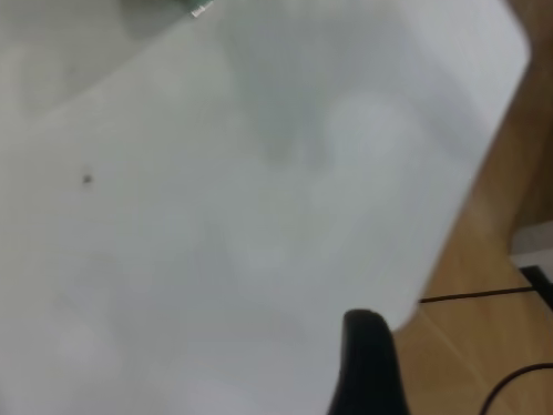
What is the depth value of the point at (176, 282)? Tell me briefly. -> The camera is 41.4 cm from the point at (176, 282).
What is the depth value of the point at (58, 64)? Tell me briefly. -> The camera is 39.4 cm from the point at (58, 64).
What is the depth value of the point at (186, 239)? Tell me briefly. -> The camera is 42.5 cm from the point at (186, 239).
What is the depth value of the point at (161, 305)? Tell me briefly. -> The camera is 40.4 cm from the point at (161, 305).
What is the depth value of the point at (307, 411)? Tell me briefly. -> The camera is 45.8 cm from the point at (307, 411).
What is the depth value of the point at (360, 299)? Tell me briefly. -> The camera is 51.1 cm from the point at (360, 299).
